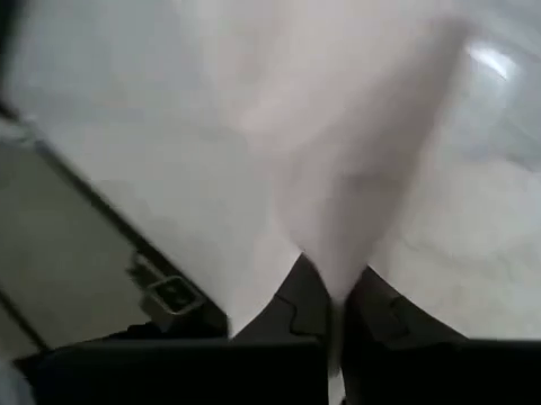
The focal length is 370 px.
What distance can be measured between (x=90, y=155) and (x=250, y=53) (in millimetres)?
287

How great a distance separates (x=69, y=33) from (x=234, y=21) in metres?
0.285

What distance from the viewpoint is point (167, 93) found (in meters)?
0.451

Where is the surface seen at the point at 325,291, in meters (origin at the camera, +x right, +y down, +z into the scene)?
(0.012, 0.019, 0.076)

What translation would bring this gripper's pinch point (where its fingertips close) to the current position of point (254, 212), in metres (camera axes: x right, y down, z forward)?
(-0.033, -0.009, 0.282)

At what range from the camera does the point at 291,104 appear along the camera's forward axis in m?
0.363

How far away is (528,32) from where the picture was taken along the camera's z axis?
0.834ft

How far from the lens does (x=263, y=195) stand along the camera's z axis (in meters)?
0.385

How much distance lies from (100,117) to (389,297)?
527mm

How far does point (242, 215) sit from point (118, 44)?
0.292m

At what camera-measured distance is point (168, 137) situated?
1.484ft

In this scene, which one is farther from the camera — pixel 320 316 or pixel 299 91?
pixel 299 91

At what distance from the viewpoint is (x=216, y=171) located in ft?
1.361

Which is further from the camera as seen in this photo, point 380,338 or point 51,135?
point 51,135

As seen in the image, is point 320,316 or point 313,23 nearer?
point 320,316

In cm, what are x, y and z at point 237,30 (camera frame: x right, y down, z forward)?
(-3.5, -18.4, 39.3)

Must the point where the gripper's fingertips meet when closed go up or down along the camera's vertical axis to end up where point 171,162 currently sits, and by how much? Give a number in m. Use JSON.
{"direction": "up", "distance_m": 0.067}

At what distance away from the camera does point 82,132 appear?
533mm

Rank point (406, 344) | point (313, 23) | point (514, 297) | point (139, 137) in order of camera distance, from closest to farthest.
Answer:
point (406, 344) < point (514, 297) < point (313, 23) < point (139, 137)

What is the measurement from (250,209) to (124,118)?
0.750 feet

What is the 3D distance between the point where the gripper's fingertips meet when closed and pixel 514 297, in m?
0.220

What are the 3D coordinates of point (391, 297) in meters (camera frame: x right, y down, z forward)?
(0.024, 0.019, 0.072)

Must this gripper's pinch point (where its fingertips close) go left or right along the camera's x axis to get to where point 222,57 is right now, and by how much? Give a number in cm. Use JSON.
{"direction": "left", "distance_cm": 6.9}

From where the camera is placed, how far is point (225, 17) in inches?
15.80

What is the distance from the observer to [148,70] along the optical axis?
46.5cm

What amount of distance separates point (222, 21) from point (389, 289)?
400 mm

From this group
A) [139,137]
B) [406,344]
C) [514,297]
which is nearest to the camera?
[406,344]
